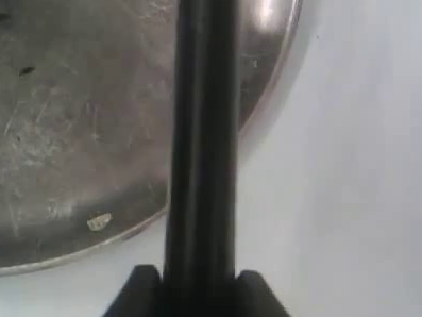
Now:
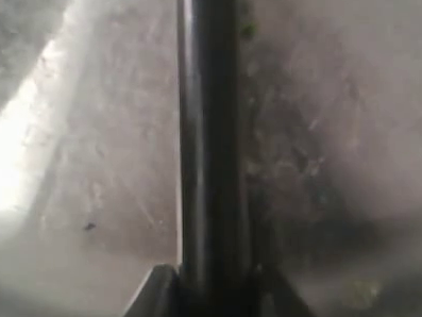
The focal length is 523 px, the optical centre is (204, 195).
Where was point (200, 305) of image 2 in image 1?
on the gripper
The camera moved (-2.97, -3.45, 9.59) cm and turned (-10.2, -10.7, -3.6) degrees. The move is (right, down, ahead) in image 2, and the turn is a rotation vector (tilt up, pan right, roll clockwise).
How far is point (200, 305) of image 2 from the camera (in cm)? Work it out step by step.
Same point in image 1: it moves with the camera, so can't triangulate
Depth ≈ 10.6 cm
